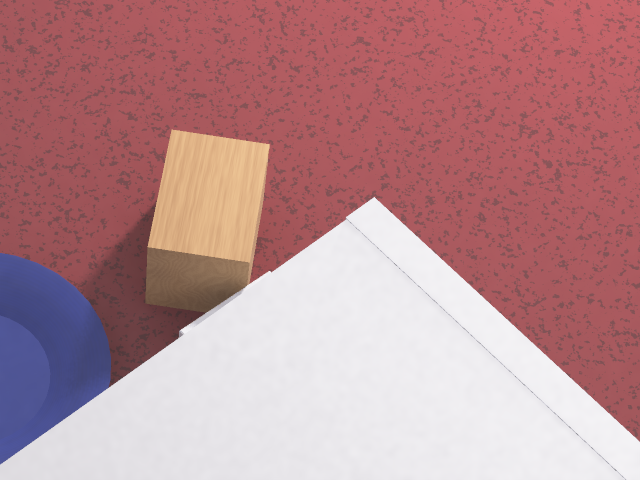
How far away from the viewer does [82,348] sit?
1188mm

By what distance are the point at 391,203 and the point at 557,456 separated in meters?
0.626

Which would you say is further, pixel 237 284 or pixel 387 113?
pixel 387 113

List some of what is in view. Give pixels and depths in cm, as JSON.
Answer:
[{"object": "block", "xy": [205, 220], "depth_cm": 119.0}]

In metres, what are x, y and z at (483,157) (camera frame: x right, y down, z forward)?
(0.100, -0.050, 1.305)

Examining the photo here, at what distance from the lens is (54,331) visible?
119.6cm

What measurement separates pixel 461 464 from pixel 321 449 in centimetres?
4.3

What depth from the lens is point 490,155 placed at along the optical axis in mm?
1306

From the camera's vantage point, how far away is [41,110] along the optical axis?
1295mm

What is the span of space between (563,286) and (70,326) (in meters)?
0.289

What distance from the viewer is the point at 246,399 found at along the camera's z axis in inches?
26.04

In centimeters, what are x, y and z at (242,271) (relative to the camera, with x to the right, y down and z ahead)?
(-4.3, 1.7, 118.4)

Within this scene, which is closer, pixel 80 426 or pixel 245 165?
pixel 80 426

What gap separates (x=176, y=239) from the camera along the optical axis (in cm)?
118.1

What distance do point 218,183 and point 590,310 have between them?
0.758 ft

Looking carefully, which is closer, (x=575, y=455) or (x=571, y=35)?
(x=575, y=455)

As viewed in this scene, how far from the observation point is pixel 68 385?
1.176 m

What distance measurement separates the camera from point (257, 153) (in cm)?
122.0
